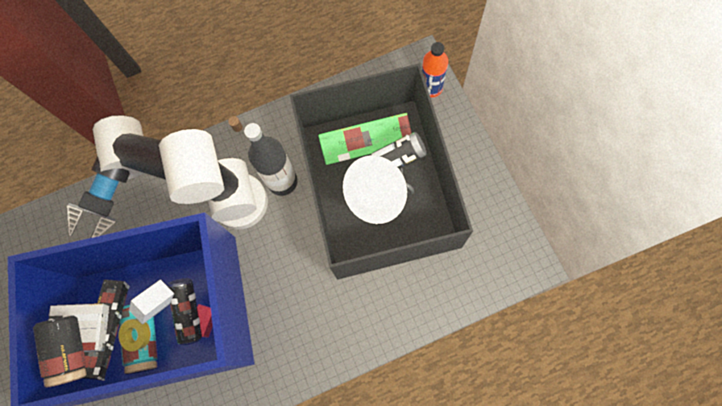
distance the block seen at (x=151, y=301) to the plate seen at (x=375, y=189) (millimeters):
509
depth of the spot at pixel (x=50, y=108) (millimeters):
2042
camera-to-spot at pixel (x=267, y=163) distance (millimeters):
1093
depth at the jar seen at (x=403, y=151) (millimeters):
1130
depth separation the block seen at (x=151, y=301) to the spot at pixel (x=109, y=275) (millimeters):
200
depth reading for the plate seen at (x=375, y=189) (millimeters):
1134
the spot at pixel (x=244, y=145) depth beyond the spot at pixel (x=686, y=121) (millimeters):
456
